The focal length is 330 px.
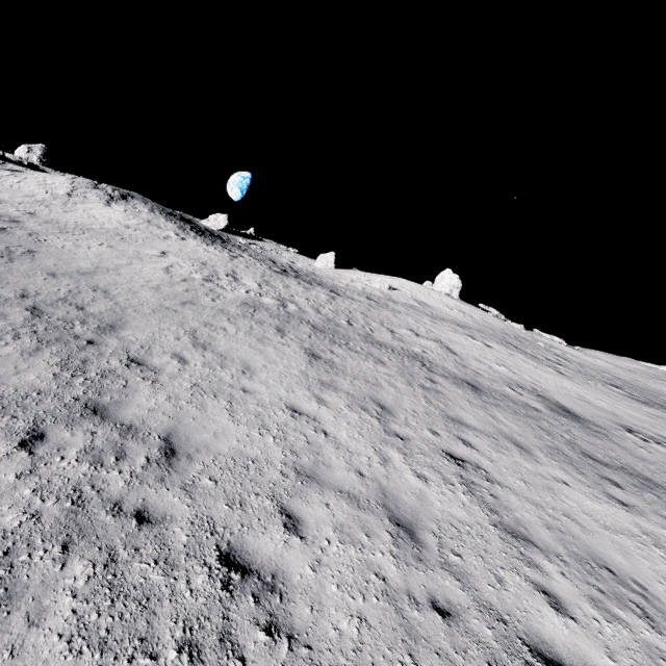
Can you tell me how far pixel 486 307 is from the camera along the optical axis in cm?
3606

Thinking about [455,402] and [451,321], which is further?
[451,321]

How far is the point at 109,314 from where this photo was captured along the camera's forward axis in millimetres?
10430

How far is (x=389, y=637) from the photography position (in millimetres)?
3898

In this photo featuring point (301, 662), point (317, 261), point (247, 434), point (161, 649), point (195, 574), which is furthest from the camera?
point (317, 261)

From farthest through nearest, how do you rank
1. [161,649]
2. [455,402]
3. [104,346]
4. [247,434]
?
[455,402] → [104,346] → [247,434] → [161,649]

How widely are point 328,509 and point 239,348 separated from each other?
21.9ft

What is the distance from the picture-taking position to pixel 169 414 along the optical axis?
6.69m

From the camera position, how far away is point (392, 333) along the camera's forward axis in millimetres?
18750

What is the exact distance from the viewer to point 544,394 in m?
15.3

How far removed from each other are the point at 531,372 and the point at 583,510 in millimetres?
13060

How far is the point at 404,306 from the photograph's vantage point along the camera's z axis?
29734mm

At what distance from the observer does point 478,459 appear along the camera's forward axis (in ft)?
27.6

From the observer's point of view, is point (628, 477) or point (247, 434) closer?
point (247, 434)

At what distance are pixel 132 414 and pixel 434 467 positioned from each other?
21.1 feet

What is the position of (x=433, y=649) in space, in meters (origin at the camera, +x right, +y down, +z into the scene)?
(1.18, 3.72, 3.91)

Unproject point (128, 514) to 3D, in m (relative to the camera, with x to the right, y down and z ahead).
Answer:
(-2.71, 2.40, 4.41)

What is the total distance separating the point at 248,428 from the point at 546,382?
16979 millimetres

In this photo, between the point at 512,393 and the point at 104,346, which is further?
the point at 512,393

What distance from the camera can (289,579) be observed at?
4.21m

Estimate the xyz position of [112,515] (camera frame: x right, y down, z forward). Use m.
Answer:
(-2.86, 2.37, 4.32)

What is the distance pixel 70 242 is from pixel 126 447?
1682cm

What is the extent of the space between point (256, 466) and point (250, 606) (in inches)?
93.1
